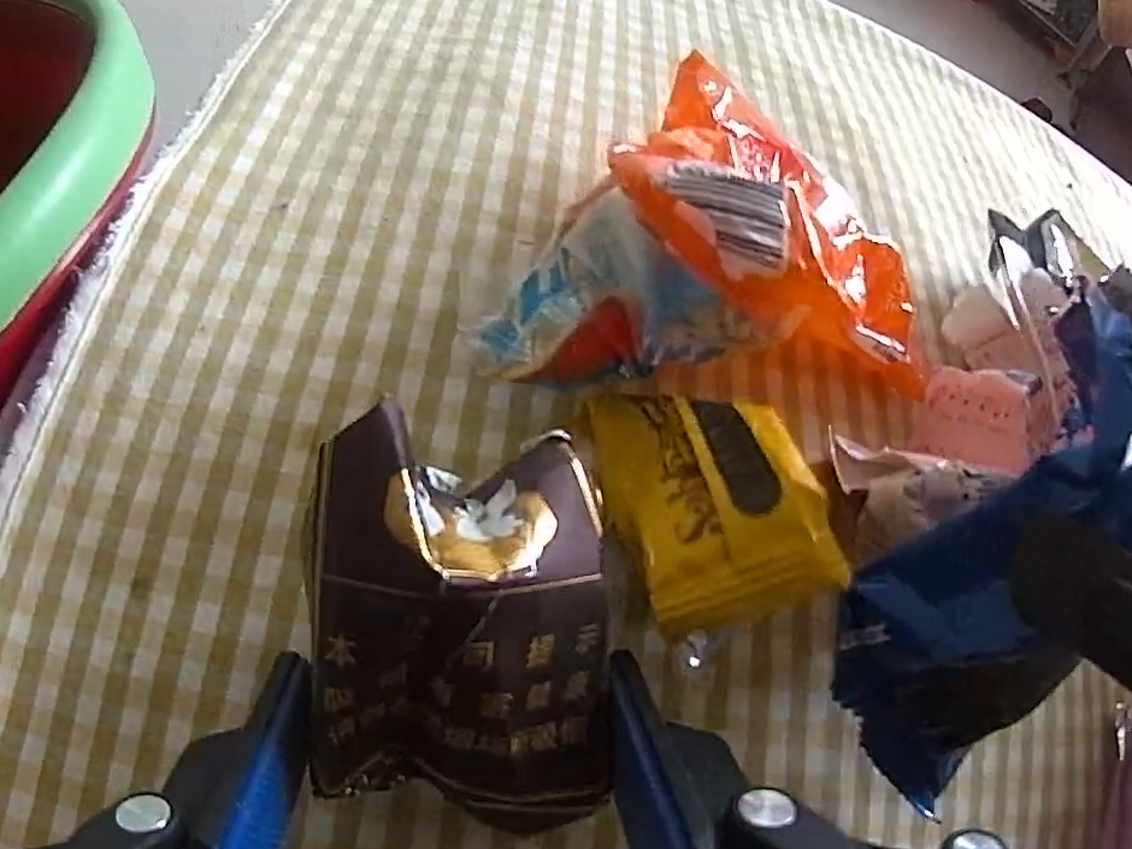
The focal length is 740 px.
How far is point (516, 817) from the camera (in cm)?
10.3
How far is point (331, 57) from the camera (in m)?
0.213
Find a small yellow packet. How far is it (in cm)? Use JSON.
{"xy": [719, 507], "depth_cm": 11.3}
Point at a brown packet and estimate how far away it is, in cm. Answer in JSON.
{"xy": [459, 611], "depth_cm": 9.0}
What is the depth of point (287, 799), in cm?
9.6
